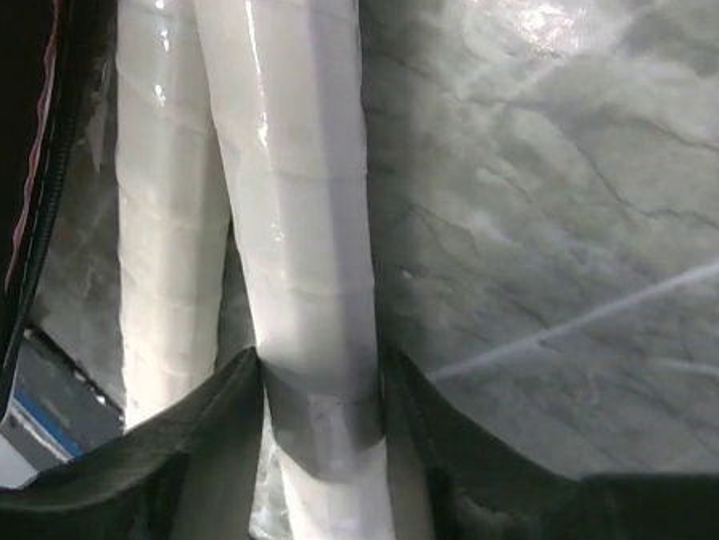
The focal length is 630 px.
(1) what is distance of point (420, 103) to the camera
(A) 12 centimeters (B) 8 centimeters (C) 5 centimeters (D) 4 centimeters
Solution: (A) 12 centimeters
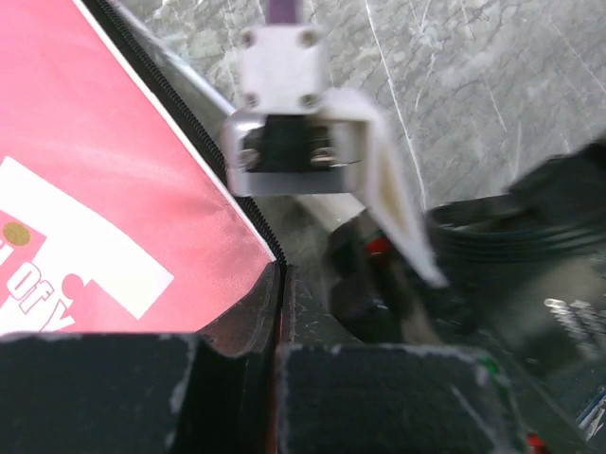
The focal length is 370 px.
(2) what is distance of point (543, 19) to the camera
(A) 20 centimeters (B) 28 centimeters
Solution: (B) 28 centimeters
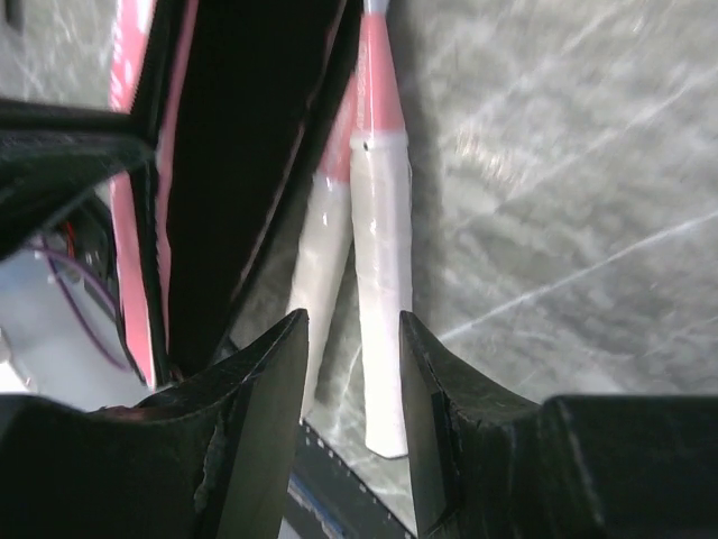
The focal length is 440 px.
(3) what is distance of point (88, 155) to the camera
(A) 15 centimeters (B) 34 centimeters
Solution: (A) 15 centimeters
